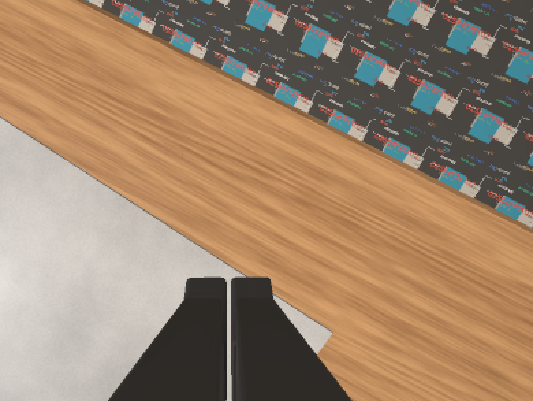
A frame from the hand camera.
the spot at (398,314) lateral displacement relative to the gripper: Right 7cm
the spot at (267,147) horizontal side vs hand: Right
forward reach from the fingertips to the spot at (267,147): 8cm
the spot at (398,314) vert. offset from the gripper axis, wrist cam: Down 4cm
